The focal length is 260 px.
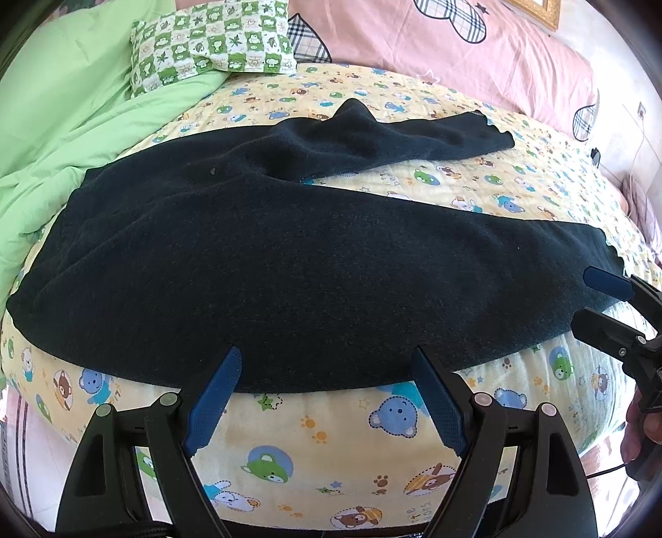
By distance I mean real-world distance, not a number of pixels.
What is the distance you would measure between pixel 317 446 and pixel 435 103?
21.23 inches

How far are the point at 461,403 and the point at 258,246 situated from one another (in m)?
0.14

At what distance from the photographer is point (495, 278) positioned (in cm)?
15.5

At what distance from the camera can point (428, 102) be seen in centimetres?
36.9

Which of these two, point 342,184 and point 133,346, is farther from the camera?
point 342,184

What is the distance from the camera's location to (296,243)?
16.1cm

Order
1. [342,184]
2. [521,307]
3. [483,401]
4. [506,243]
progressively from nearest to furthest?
[483,401], [521,307], [506,243], [342,184]

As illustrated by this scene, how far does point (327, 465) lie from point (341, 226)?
0.479 ft

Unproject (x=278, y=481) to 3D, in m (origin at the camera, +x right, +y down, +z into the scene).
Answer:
(-0.023, 0.100, 0.095)

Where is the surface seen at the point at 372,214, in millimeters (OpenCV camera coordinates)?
(34, -47, 182)

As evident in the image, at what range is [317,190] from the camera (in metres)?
0.19

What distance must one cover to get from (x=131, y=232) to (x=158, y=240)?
0.03 meters

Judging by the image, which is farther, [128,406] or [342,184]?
[342,184]

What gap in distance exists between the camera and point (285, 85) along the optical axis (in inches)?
14.56

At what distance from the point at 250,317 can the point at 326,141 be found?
188 millimetres

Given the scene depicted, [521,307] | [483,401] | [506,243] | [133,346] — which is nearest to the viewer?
[483,401]

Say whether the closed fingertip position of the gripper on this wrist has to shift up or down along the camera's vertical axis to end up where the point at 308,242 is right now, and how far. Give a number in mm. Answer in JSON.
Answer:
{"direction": "up", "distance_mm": 57}

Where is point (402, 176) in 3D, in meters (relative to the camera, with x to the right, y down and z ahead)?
(0.080, -0.104, 0.240)

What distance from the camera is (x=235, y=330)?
0.420 feet

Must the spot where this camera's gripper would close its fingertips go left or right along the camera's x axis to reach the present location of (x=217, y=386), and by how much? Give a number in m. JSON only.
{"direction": "left", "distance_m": 0.041}

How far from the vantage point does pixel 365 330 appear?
134 millimetres

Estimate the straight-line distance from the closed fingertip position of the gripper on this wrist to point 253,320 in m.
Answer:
0.04

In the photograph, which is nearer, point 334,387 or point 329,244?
point 334,387

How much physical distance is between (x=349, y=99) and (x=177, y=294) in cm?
28.4

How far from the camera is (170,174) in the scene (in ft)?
0.69

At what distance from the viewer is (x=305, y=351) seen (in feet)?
0.41

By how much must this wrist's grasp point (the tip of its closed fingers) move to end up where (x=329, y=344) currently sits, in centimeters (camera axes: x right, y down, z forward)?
(0.2, 0.0, -0.2)
